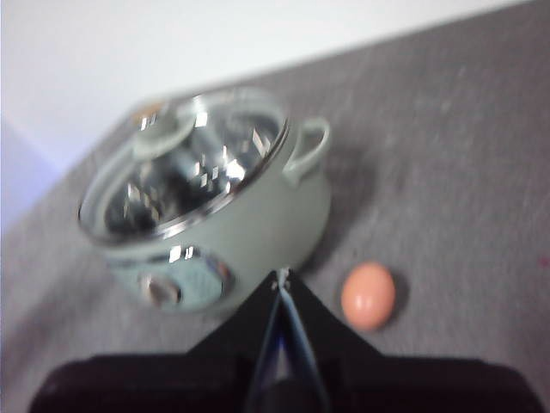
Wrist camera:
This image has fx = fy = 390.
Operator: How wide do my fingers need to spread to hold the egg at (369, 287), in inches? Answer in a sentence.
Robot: Side to side, the width of the egg at (369, 287) is about 1.7 inches.
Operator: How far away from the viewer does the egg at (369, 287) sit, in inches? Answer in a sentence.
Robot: The egg at (369, 287) appears at a camera distance of 12.7 inches.
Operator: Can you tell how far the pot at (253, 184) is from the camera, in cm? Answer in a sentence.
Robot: In camera coordinates, the pot at (253, 184) has a depth of 31.9 centimeters.
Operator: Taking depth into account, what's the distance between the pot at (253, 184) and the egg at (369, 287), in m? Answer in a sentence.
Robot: Between the pot at (253, 184) and the egg at (369, 287), the distance is 0.130 meters.
